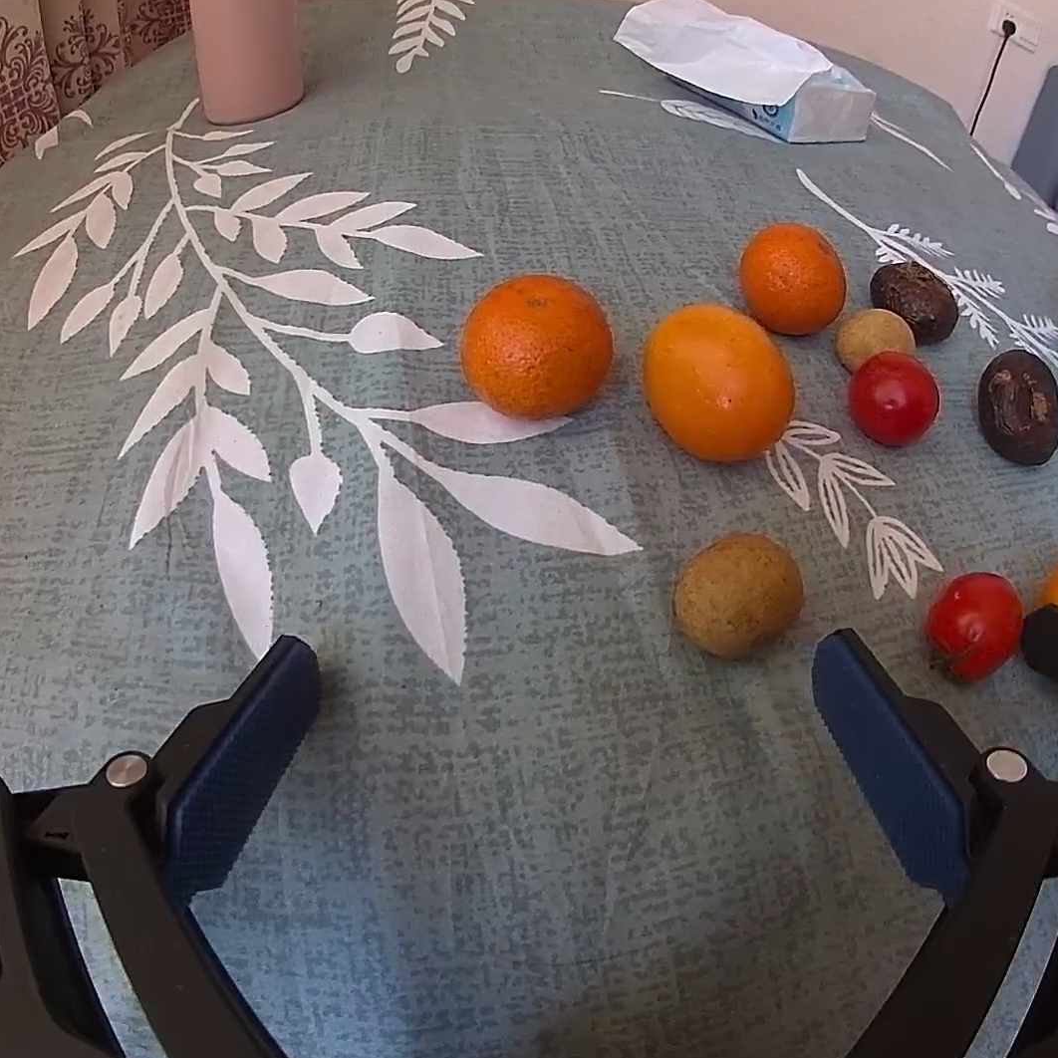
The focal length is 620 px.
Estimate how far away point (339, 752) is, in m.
0.10
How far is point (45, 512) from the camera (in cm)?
12.3
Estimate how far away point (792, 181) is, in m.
0.28
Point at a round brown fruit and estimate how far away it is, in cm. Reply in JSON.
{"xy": [737, 594], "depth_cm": 11.7}
